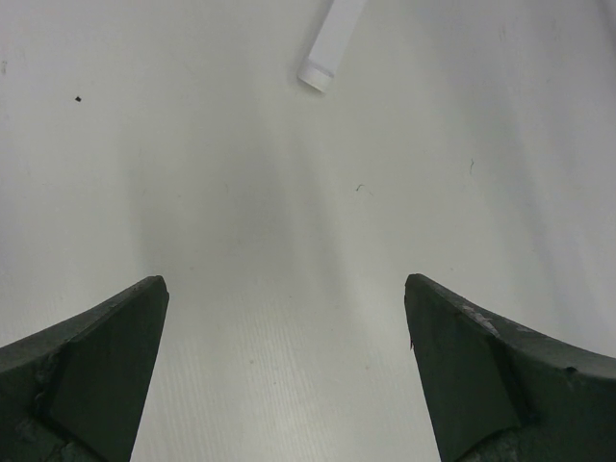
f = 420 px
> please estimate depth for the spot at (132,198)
About 31.3 centimetres from the camera.
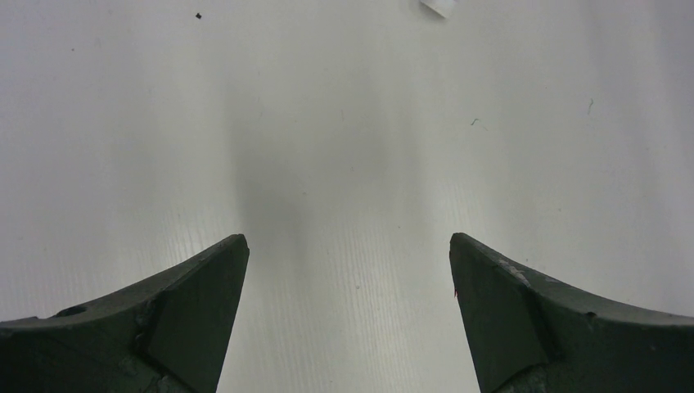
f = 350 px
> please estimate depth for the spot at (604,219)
About 35.1 centimetres from the camera.
